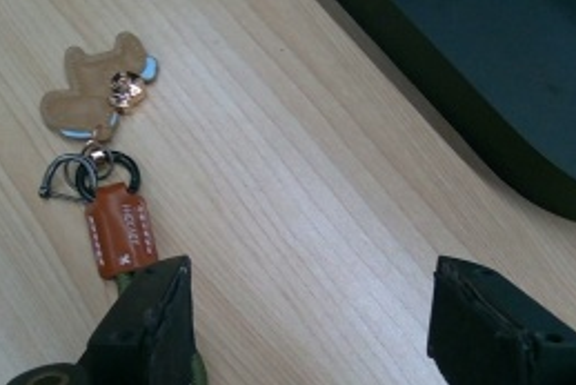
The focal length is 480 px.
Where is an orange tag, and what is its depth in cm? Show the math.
Location: (116, 214)
Edge pixels: (110, 184), (129, 269)
Apparent size = sqrt((129 - 110)**2 + (269 - 184)**2) = 87 px
Physical size ~ 3.8 cm
Distance = focal length * physical size / apparent size = 480 * 3.8 / 87 = 21.0 cm
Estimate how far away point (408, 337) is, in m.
0.203
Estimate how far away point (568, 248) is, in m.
0.211
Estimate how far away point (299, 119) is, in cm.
22.2
